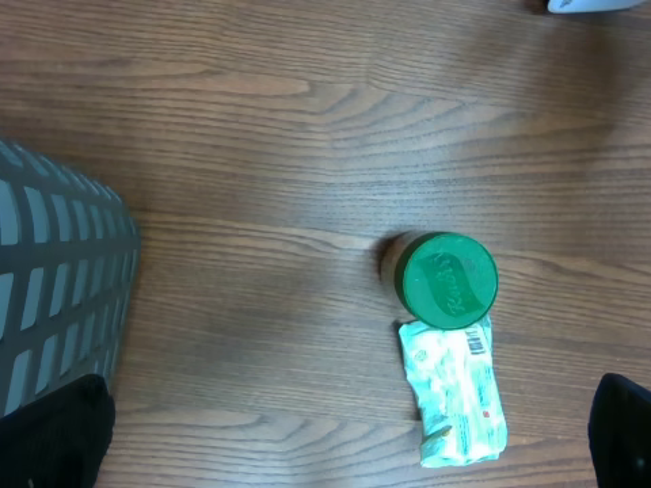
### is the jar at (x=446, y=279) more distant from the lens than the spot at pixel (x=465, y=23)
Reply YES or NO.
NO

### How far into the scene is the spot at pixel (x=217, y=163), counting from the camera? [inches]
14.3in

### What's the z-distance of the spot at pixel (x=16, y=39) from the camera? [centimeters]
35.2cm

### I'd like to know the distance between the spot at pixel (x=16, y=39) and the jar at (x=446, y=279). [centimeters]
38.3cm

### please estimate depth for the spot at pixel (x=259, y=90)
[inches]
14.3in

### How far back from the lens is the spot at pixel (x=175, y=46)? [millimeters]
358mm

